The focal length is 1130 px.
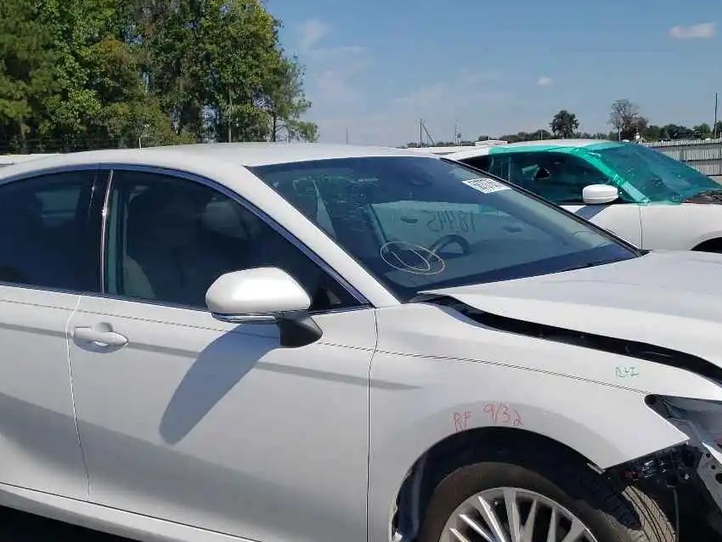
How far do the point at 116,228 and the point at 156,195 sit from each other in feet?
0.71

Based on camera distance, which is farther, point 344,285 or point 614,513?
point 344,285

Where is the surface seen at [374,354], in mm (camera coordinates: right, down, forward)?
(42, 267, 3605)

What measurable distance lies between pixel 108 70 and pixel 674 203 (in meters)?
48.6

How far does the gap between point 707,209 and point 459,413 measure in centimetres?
645

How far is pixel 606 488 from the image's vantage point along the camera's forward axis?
320 cm

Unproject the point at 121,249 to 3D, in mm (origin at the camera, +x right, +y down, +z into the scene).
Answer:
(-934, -82, 4452)

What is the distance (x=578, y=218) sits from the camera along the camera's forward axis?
4.93 m

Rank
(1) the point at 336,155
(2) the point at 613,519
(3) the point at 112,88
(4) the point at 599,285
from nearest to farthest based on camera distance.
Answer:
(2) the point at 613,519
(4) the point at 599,285
(1) the point at 336,155
(3) the point at 112,88

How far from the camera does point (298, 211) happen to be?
13.2ft

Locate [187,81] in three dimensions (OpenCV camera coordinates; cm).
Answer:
(-875, -952, 5820)

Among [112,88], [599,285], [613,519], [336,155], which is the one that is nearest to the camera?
[613,519]

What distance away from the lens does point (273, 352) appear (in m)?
3.82

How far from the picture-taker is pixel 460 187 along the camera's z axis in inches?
188

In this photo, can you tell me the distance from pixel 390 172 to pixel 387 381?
131 centimetres

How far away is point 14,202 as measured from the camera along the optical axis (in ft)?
16.3

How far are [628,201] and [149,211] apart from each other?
627 centimetres

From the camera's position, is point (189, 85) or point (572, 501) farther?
point (189, 85)

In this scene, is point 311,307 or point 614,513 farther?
point 311,307

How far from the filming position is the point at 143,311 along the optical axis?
167 inches

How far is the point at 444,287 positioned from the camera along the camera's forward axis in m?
3.80

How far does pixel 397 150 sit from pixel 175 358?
4.89 feet

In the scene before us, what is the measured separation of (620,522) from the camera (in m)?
3.16
